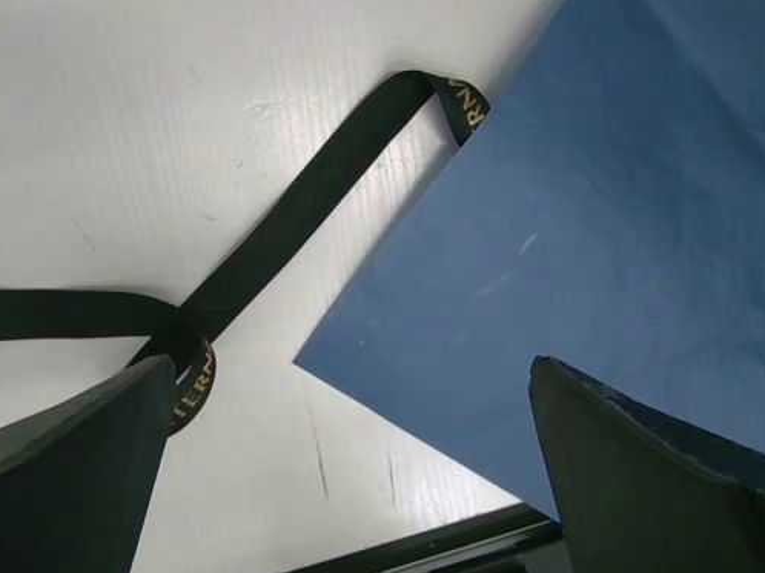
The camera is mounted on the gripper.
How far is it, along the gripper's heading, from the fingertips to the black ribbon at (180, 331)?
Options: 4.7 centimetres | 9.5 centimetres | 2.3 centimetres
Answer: 9.5 centimetres
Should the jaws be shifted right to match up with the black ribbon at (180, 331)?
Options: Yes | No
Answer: No
